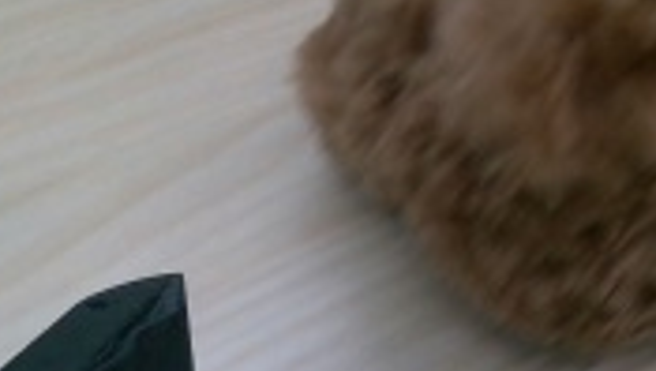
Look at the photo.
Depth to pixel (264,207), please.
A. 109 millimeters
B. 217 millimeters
B
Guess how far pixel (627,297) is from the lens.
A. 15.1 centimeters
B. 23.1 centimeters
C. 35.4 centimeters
A
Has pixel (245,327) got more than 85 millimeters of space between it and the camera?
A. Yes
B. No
A
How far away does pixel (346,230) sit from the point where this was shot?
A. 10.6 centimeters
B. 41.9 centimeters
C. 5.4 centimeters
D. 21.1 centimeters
D
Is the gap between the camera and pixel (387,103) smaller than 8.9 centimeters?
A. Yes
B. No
B
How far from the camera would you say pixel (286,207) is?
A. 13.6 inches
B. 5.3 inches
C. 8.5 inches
C
